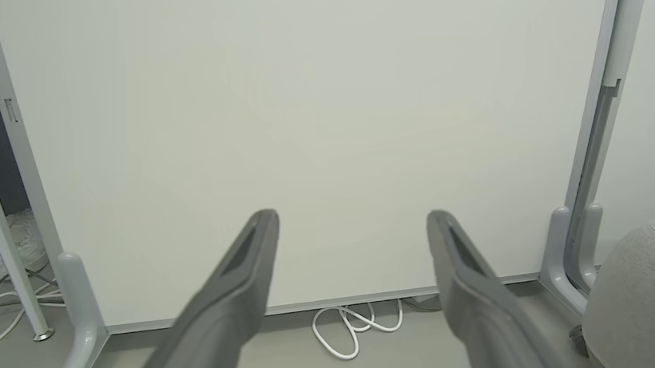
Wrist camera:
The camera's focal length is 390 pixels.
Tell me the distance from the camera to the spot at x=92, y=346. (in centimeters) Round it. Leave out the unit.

75

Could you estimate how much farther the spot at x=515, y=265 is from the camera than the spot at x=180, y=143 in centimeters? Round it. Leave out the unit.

16

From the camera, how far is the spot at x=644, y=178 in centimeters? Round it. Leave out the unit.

78

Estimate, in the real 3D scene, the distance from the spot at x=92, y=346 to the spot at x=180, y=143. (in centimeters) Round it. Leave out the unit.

42

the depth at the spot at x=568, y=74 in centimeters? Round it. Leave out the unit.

68

